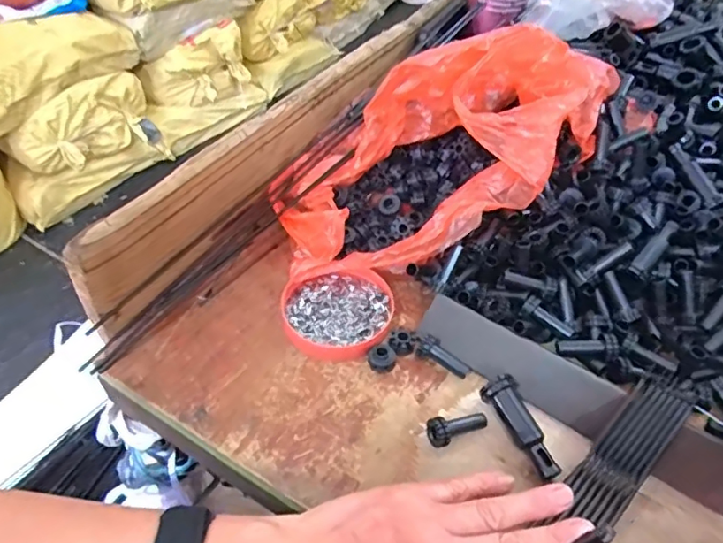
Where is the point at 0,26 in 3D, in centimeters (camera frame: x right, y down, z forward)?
(-92.1, -62.5, 140.9)

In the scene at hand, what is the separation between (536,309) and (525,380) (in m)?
0.050

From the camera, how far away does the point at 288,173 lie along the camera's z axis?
47.4 centimetres

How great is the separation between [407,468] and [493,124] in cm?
25.4

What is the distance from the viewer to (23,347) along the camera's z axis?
4.240 ft

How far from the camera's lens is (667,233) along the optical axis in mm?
413

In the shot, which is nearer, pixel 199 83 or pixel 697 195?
pixel 697 195

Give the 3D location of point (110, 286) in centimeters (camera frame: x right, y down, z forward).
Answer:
(-16.6, 1.0, 36.5)

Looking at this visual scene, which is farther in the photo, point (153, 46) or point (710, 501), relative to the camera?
point (153, 46)

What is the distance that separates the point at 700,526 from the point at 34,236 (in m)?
1.751

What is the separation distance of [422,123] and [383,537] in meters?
0.345

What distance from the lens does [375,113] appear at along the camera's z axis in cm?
46.7

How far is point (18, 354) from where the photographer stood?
1.288m

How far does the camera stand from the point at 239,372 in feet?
1.248

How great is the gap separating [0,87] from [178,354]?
1296 mm

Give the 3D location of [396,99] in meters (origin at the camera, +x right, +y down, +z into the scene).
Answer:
(0.030, -0.150, 0.481)

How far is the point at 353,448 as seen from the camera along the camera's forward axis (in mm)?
346

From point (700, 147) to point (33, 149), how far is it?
60.84 inches

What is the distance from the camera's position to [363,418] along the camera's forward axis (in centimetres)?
35.9

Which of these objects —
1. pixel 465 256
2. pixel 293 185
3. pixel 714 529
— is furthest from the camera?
pixel 293 185

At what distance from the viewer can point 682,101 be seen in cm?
54.0

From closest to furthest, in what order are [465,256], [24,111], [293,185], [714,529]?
[714,529] → [465,256] → [293,185] → [24,111]
